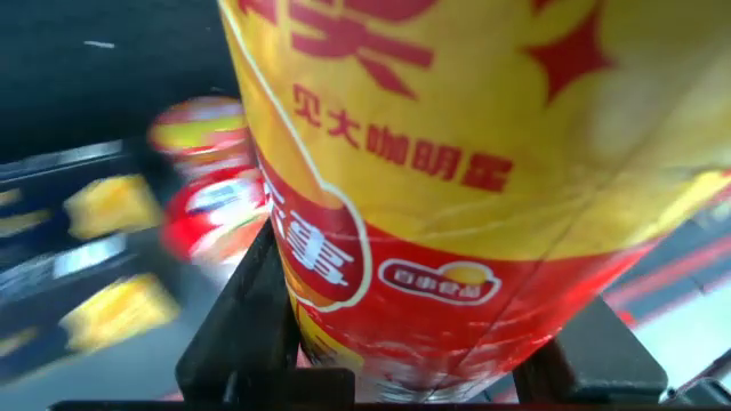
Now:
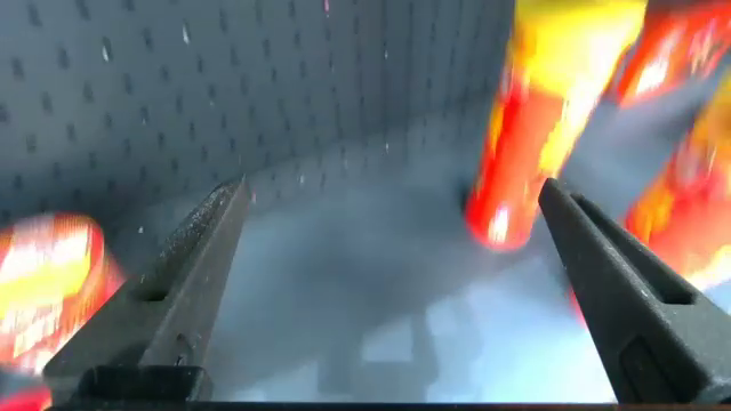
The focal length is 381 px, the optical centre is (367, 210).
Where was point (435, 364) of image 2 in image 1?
hidden
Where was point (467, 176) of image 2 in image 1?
hidden
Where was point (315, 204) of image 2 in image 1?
hidden
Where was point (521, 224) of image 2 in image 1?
hidden
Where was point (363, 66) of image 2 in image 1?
hidden
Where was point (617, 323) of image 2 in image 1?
on the gripper
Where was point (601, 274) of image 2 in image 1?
on the gripper
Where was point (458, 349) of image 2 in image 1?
hidden
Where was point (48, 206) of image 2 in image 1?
[201, 97]
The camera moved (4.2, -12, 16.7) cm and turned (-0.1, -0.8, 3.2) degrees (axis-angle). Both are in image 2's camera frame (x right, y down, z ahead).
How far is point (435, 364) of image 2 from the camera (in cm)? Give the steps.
Same point in image 1: hidden, so can't triangulate
Estimated depth ≈ 28.5 cm
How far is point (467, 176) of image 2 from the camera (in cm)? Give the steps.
Same point in image 1: hidden, so can't triangulate
Estimated depth ≈ 41.9 cm
